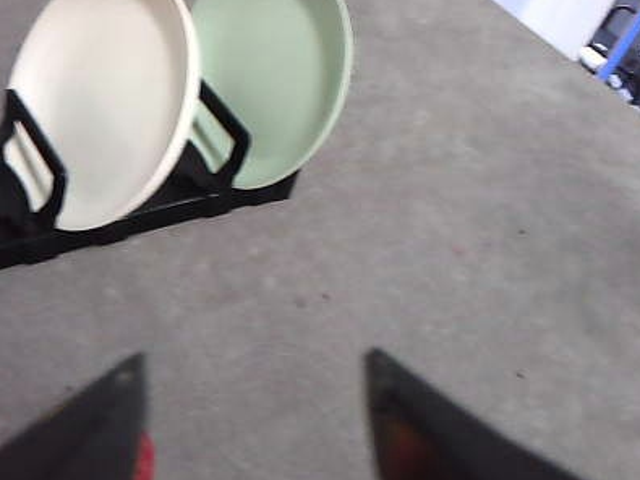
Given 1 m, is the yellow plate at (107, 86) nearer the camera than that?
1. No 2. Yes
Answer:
2.
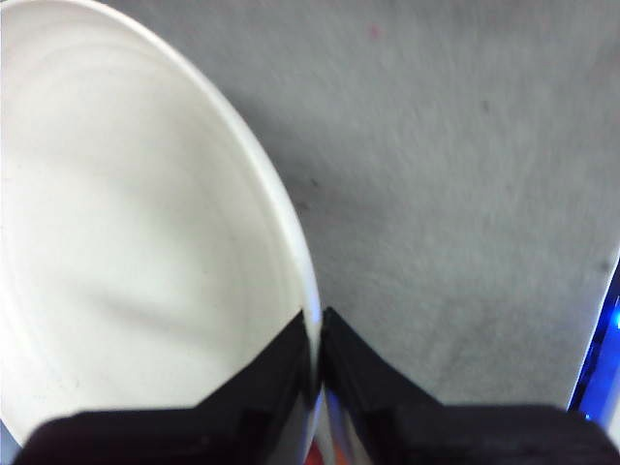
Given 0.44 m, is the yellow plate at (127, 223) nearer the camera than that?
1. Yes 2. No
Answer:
1.
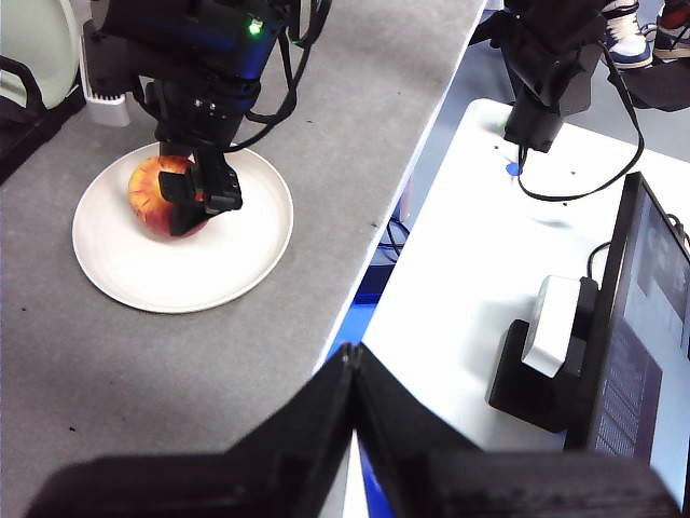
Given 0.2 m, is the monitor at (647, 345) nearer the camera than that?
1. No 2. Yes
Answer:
1.
